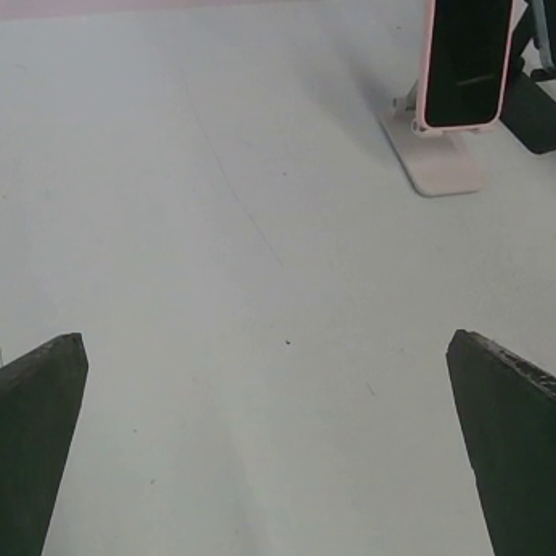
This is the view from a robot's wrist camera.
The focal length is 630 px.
Is it true that the pink-cased phone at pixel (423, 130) is anywhere but the right half of the image?
Answer:
no
If this photo were flipped left to right, which half would the pink-cased phone appear in, right or left?
Answer:
left
